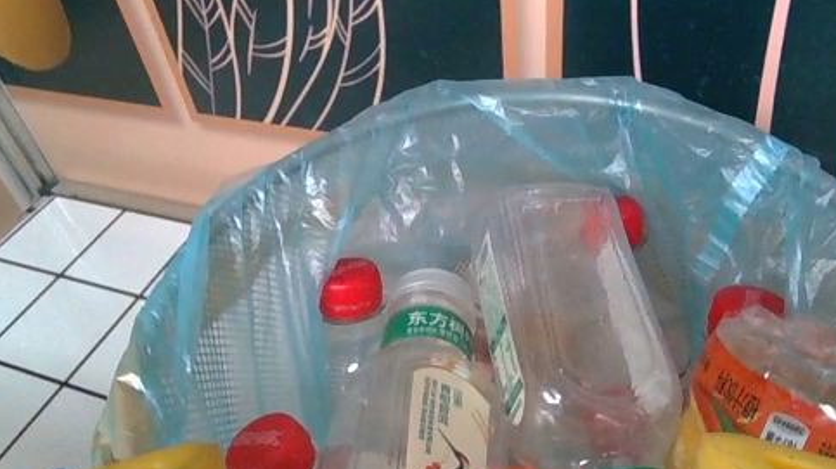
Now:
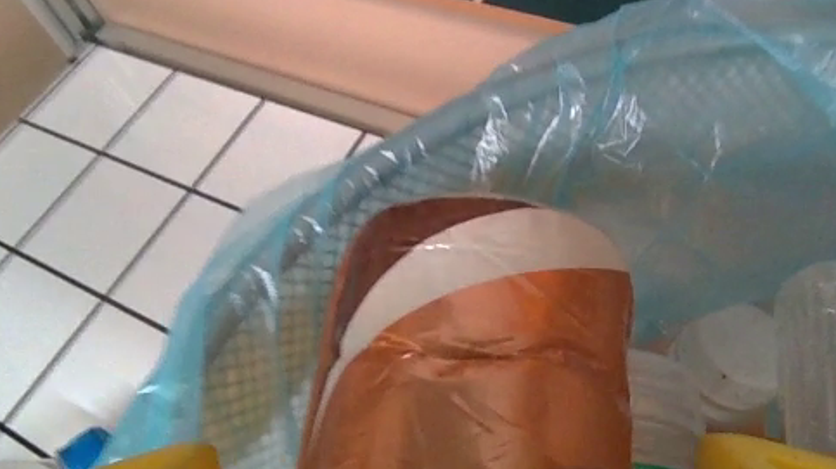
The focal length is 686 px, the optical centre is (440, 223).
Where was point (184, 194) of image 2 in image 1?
[133, 300]
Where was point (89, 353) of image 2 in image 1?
[51, 426]
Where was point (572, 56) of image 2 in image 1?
[384, 113]
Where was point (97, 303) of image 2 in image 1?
[57, 388]
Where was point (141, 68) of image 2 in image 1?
[93, 210]
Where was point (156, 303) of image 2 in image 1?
[111, 382]
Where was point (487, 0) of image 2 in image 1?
hidden
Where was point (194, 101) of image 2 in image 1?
[141, 232]
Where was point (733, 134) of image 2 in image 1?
[465, 145]
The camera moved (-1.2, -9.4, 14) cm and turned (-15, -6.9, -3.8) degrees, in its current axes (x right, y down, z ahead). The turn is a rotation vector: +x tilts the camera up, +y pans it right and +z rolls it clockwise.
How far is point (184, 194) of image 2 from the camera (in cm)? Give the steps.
Match in image 1: (133, 300)
Lens distortion: small
Corrected for the turn = (133, 300) rotated by (15, 6.9, 3.8) degrees = (227, 103)
Parallax in y = 103 − 194 = -91 px
Pixels from centre = 103 − 223 = -120 px
Depth = (focal length × move down − pixels from centre × move ahead) / parallax = (686 × (-9.4) − (-120) × 14) / (-91) = (-6448.4 − (-1680)) / (-91) = -4768.4 / (-91) = 52.4 cm
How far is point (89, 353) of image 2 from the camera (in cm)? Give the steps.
Match in image 1: (51, 426)
Lens distortion: small
Corrected for the turn = (51, 426) rotated by (15, 6.9, 3.8) degrees = (160, 214)
Parallax in y = 214 − 353 = -139 px
Pixels from centre = 214 − 223 = -9 px
Depth = (focal length × move down − pixels from centre × move ahead) / parallax = (686 × (-9.4) − (-9) × 14) / (-139) = (-6448.4 − (-126)) / (-139) = -6322.4 / (-139) = 45.5 cm
